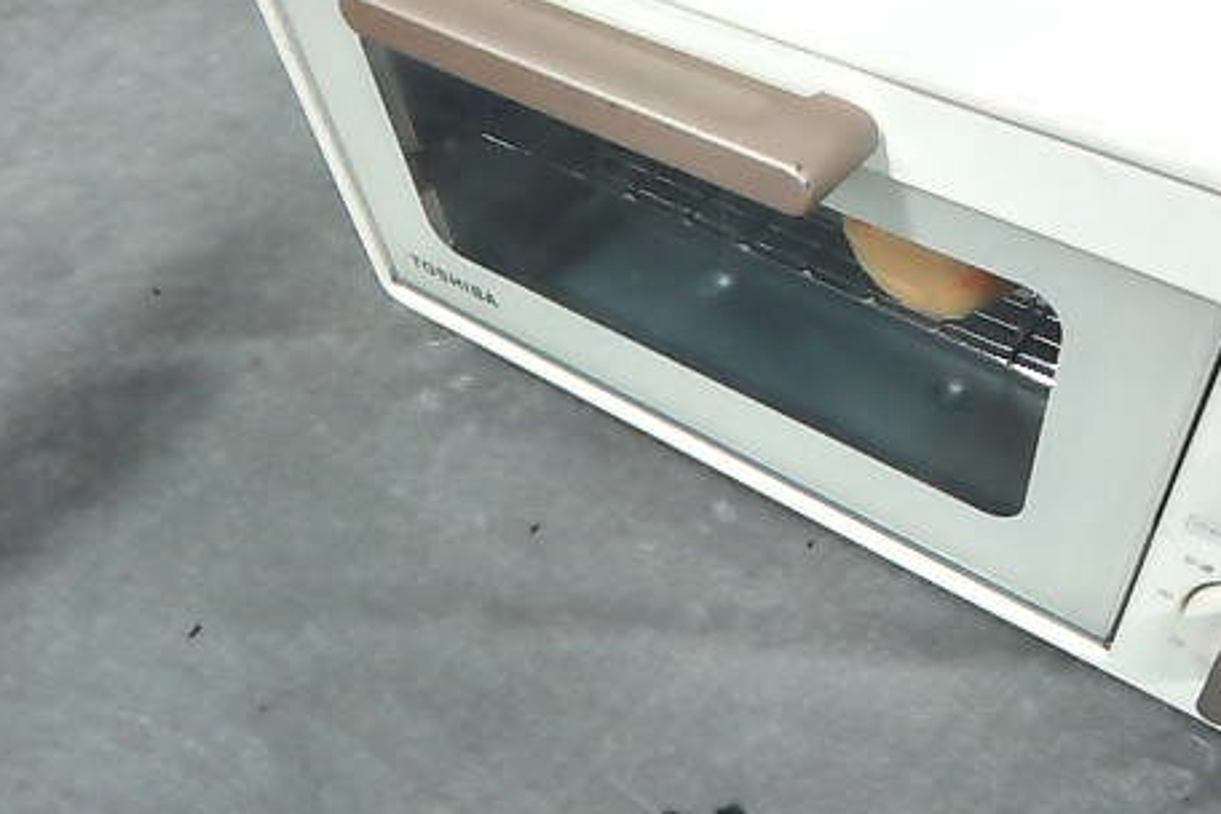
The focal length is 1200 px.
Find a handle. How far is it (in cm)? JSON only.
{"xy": [609, 76], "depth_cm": 26.9}
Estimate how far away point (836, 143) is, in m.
0.245
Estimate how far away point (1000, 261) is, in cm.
26.4
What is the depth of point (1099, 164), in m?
0.230
